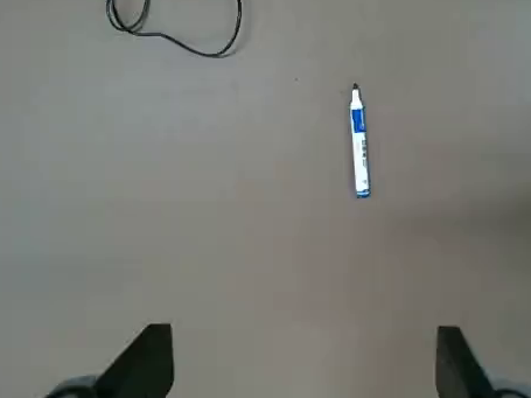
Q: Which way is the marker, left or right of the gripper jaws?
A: Right
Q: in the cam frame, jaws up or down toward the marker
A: Up
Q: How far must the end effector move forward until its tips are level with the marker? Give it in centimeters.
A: About 39.9 centimeters
